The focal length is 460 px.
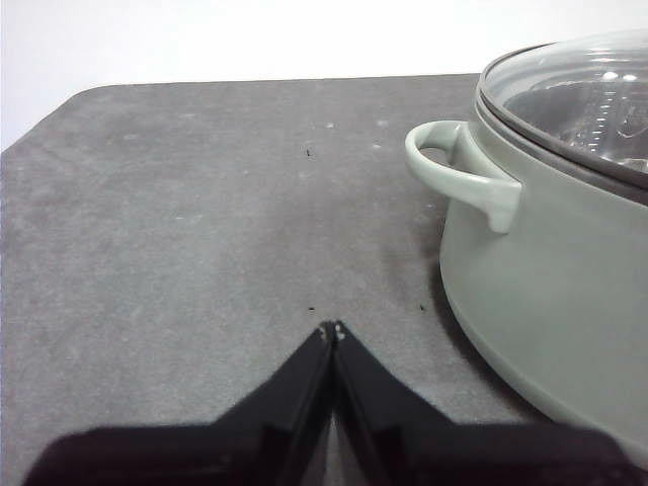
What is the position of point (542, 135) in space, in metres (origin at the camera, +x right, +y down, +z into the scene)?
(0.080, -0.041, 0.176)

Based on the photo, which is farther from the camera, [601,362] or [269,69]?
[269,69]

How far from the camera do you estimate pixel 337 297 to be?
1.023ft

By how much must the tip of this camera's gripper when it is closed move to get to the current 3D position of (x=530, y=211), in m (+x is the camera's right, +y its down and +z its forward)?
(0.079, -0.040, 0.051)

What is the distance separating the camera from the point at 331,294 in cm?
31.4

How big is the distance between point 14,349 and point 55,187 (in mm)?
216

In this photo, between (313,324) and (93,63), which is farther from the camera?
(93,63)

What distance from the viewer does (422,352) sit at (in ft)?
0.89

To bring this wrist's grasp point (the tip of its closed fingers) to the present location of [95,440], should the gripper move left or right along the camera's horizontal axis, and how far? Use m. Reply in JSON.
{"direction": "left", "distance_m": 0.028}

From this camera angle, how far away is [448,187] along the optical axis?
19.4cm

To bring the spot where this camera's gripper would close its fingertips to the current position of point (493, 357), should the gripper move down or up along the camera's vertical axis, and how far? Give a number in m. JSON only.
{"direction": "down", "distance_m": 0.031}

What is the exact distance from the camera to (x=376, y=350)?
272 mm

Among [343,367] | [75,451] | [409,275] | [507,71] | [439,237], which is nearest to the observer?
[75,451]

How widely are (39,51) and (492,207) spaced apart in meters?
0.74

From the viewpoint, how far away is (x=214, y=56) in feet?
2.30

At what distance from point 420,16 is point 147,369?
651 millimetres

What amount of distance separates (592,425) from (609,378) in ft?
0.09

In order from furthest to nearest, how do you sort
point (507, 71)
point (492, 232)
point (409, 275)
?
point (409, 275) > point (507, 71) > point (492, 232)

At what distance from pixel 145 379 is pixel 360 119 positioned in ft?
1.38

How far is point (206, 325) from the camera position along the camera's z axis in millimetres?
292

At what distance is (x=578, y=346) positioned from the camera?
18.6cm

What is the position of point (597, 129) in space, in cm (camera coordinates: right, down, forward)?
(17.6, -7.6, 30.6)

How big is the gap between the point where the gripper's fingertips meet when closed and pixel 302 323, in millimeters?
163

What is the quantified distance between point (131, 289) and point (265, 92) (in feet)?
1.43

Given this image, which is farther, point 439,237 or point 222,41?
point 222,41

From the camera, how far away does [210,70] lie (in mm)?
713

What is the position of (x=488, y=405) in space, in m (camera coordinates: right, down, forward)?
(0.082, 0.085, 0.242)
